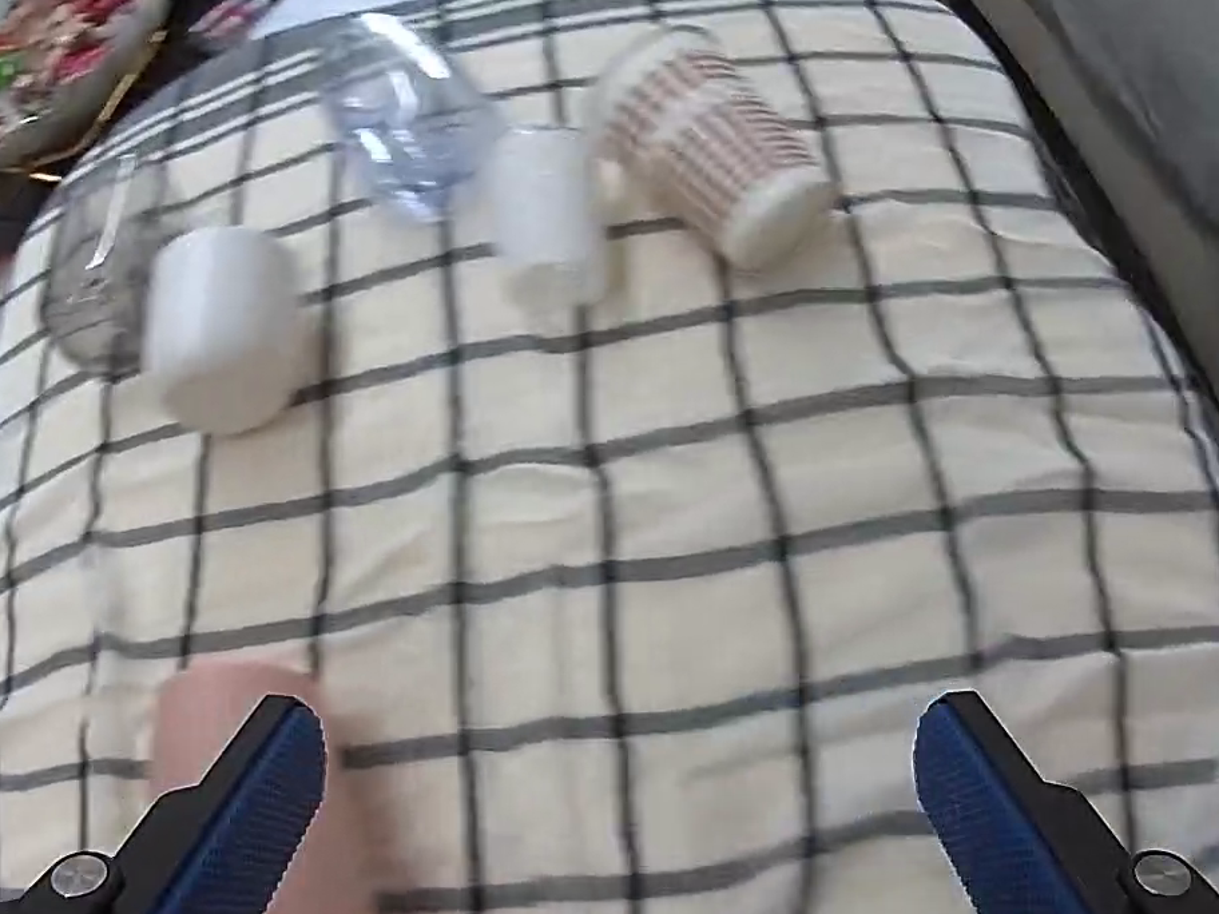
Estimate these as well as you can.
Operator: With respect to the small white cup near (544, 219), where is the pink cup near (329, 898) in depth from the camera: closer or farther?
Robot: closer
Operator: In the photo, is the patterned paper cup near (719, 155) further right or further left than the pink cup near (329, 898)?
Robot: right
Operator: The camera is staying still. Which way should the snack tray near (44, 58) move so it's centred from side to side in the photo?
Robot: right
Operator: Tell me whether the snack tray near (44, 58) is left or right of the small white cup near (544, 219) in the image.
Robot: left
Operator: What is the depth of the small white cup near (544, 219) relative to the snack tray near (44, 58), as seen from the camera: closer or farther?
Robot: closer
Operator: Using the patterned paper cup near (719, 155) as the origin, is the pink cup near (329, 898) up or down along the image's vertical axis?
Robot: down
